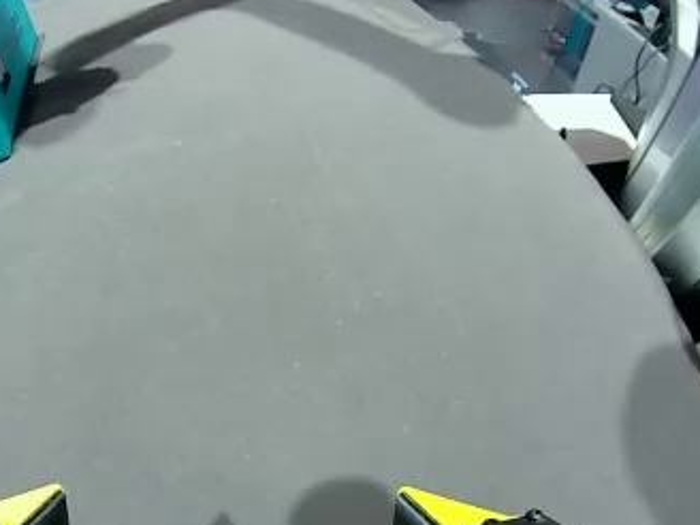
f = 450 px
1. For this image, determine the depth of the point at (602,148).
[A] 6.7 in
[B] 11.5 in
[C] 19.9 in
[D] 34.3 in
D
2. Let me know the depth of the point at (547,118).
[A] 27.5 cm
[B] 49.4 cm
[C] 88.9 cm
C
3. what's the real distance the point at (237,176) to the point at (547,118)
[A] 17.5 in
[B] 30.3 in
B
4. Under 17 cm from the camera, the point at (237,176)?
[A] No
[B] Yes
A
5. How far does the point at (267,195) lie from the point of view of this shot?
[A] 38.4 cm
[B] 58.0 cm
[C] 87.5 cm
A
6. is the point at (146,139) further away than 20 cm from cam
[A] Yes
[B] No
A
